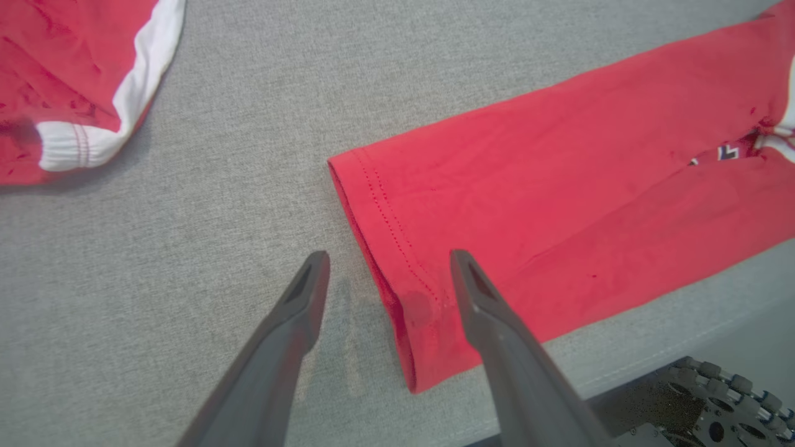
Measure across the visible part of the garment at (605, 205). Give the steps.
True span ≈ 14.0 cm
Edge pixels: (561, 83), (641, 304)
Span in the image = √((641 - 561)² + (304 - 83)²) = 235 px
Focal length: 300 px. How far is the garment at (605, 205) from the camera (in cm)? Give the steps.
Depth = focal length · true span / span in the image = 300 · 14.0 / 235 = 17.9 cm
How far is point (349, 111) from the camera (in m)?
0.169
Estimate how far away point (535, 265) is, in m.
0.163
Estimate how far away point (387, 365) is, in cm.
15.4
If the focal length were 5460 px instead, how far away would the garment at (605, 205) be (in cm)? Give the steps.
Depth = focal length · true span / span in the image = 5460 · 14.0 / 235 = 325.3 cm
